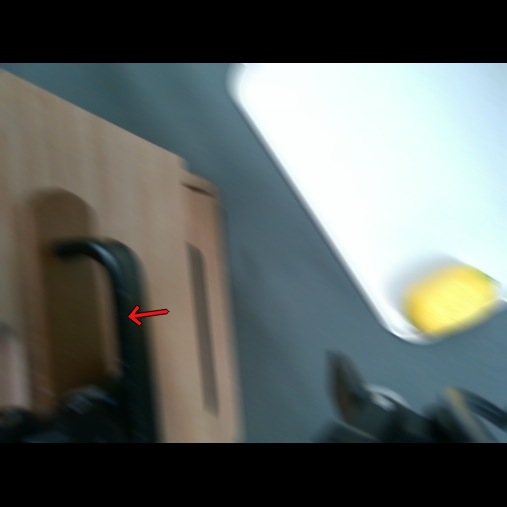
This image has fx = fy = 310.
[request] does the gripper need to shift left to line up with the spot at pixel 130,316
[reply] yes
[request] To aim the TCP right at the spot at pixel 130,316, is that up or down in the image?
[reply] up
